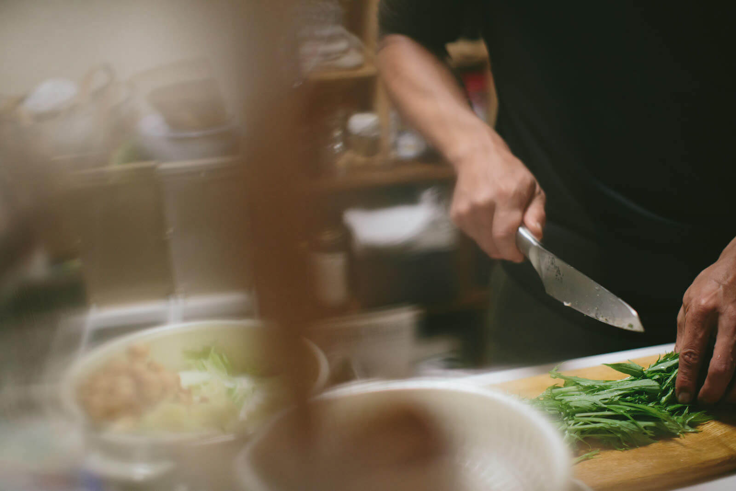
**Question:** The food in bowl or the mizuna greens: which one is farther away from the camera?
[A] the mizuna greens
[B] the food in bowl
**Answer:** A

**Question:** So how far is the knife at [576, 285] from the mizuna greens at [620, 406]?
[A] 14.4 centimetres
[B] 28.0 centimetres
[C] 54.3 centimetres
**Answer:** A

**Question:** Which would the camera see as farther away: the surface at [621, 113] or the surface at [595, 301]?
[A] the surface at [621, 113]
[B] the surface at [595, 301]
**Answer:** A

